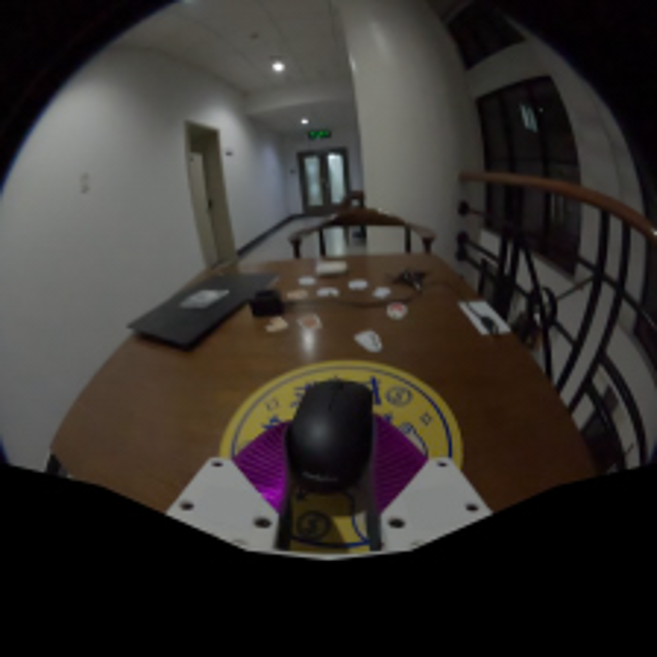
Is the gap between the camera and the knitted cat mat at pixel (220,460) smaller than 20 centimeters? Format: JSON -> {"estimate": null}
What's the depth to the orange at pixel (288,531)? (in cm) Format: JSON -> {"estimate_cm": null}
is there a dark laptop here
Format: JSON -> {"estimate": true}
I want to know how far the brown oval wooden table at pixel (177,382) is from the spot at pixel (277,356). (in cm) Format: JSON -> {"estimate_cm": 14}
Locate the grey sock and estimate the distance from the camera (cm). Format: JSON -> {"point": null, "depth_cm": null}
